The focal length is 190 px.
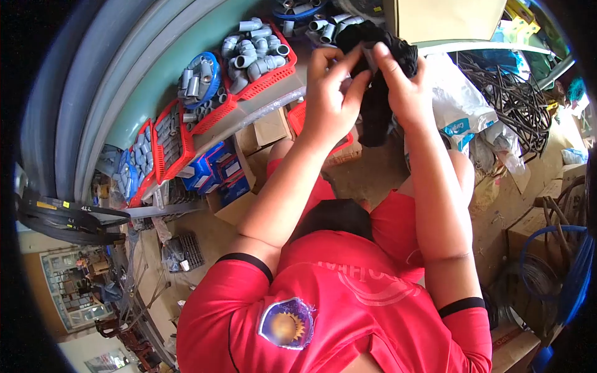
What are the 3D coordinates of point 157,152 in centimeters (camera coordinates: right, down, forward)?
(-54.5, -13.5, 58.4)

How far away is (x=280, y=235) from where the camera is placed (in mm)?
342

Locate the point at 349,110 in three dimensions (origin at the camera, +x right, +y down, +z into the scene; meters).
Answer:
(0.065, -0.099, 0.229)

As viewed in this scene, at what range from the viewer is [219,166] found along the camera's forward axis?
38.12 inches

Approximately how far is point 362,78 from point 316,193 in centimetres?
40.1

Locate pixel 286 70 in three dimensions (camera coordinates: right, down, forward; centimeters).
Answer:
(-3.5, -30.0, 42.9)

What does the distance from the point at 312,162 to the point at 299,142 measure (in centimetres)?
3.6

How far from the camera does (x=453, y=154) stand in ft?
0.908

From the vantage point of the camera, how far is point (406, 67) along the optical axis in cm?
16.7

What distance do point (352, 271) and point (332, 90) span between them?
26.4 centimetres

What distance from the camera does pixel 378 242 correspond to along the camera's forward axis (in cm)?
39.0

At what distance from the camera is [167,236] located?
127.3 cm

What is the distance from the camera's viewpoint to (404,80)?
17.4 cm

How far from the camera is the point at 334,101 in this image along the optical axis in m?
0.220

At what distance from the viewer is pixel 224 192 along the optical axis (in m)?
1.093
